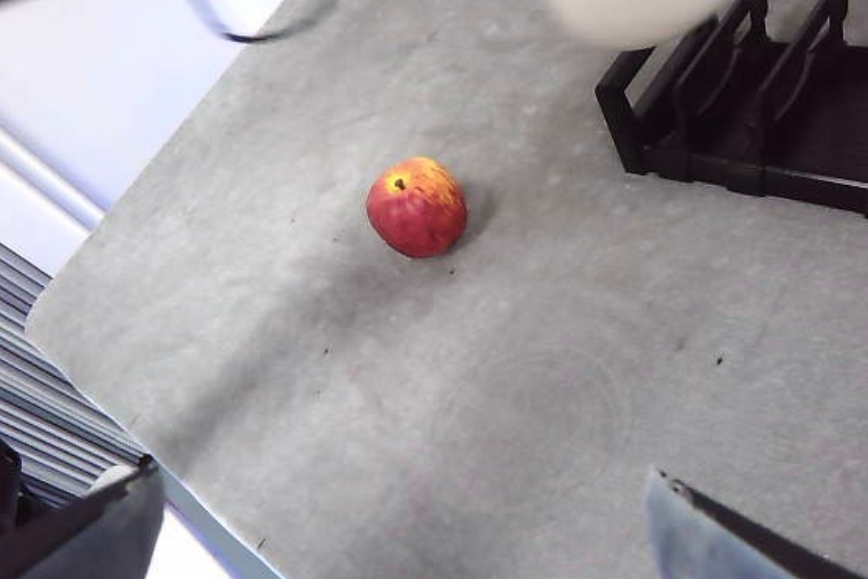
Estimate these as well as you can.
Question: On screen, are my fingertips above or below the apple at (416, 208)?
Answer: Below

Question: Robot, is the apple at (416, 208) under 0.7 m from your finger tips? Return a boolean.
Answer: True

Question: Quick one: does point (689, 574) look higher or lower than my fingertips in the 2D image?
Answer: Lower

